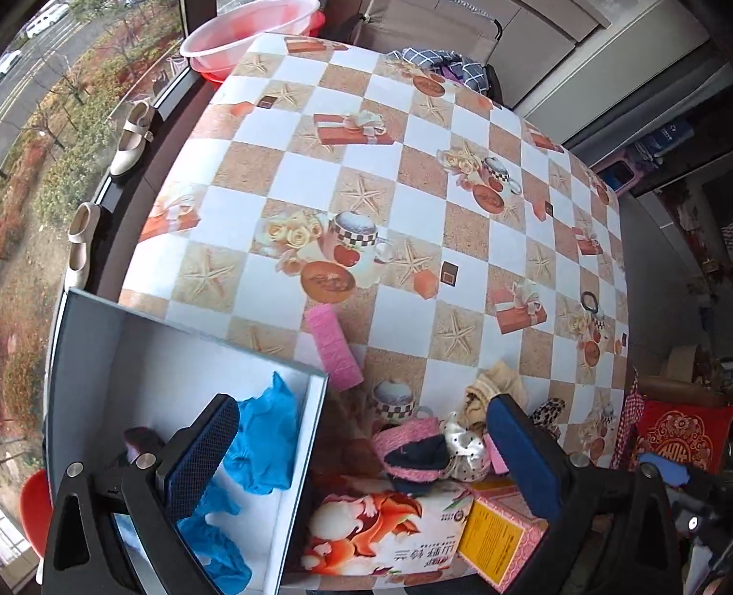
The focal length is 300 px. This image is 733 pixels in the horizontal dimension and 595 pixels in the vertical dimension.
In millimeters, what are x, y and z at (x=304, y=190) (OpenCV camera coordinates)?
(-65, -114, 296)

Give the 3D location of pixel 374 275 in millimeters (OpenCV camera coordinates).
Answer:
(8, -22, 298)

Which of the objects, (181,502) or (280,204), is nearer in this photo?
(181,502)

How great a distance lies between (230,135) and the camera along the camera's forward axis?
0.284m

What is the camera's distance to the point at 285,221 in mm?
286

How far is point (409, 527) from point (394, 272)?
0.247m

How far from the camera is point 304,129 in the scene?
0.309 metres

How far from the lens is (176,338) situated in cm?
23.3

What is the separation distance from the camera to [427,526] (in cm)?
20.0

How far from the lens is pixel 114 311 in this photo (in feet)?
0.653

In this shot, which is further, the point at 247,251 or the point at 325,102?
the point at 325,102

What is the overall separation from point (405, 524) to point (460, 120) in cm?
50.8

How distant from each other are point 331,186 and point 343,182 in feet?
0.049

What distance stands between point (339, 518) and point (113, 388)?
245mm

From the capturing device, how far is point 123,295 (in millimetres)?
228

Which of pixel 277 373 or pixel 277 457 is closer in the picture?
pixel 277 457

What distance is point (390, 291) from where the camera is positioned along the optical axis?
300 mm

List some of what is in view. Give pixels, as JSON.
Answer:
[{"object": "pink basin", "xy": [249, 26]}, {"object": "grey open box", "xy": [98, 349]}]
